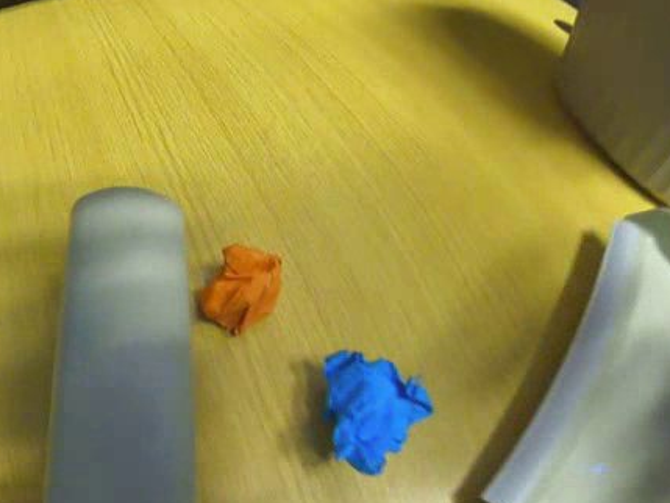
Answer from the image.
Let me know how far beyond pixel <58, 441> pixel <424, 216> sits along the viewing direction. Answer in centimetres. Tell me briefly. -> Just about 17.0 centimeters.
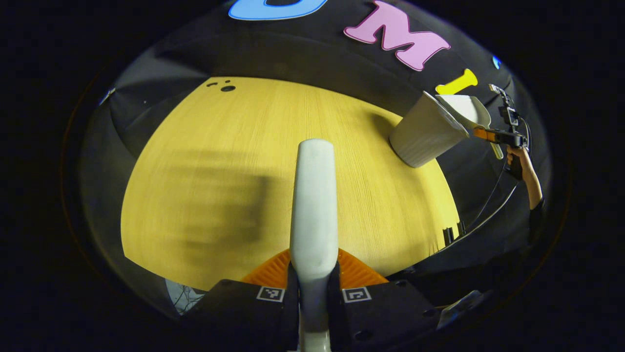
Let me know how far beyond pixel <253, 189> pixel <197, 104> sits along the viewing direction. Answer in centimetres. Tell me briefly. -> Just about 4.2 centimeters.
